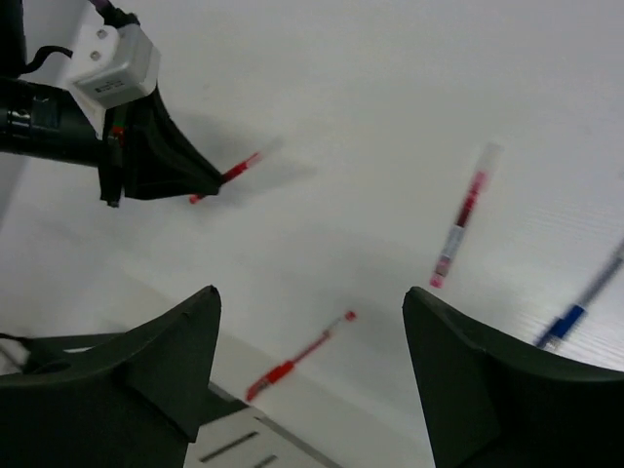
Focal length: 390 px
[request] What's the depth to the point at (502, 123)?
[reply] 34.8 centimetres
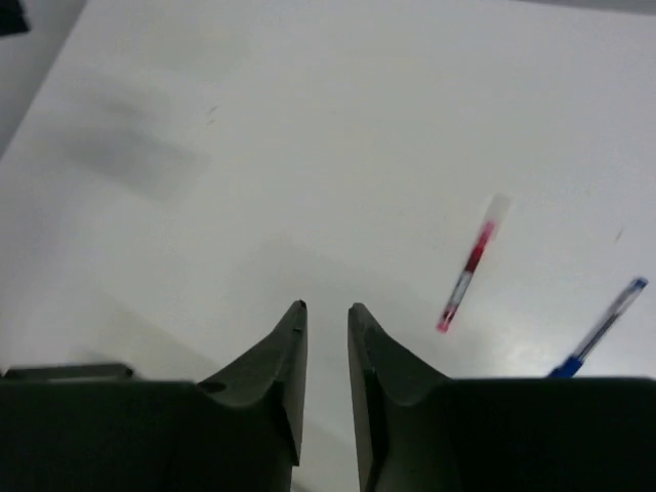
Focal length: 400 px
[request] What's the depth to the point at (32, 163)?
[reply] 60.0 centimetres
